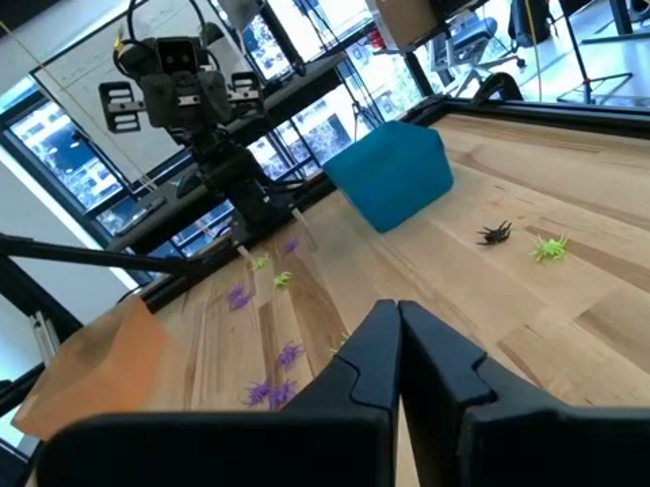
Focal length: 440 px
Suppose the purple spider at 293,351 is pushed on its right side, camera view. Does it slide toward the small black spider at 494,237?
no

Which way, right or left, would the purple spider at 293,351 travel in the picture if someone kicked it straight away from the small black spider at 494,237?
left

